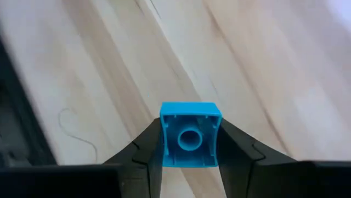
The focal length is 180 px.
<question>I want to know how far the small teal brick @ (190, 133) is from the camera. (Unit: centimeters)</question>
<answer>around 11.0 cm</answer>
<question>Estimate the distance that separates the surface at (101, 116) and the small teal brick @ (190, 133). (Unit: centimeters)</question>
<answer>around 11.0 cm</answer>
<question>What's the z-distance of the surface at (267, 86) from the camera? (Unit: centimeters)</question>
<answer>around 16.5 cm</answer>
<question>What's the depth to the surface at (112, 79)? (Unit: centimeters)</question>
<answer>around 18.1 cm</answer>
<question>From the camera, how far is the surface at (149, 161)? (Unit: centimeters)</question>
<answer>around 6.4 cm</answer>
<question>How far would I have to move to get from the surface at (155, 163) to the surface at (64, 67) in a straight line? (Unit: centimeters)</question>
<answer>around 16.6 cm</answer>
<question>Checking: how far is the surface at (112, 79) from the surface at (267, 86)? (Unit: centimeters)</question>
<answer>around 15.2 cm</answer>
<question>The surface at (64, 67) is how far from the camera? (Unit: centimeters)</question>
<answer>around 18.6 cm</answer>
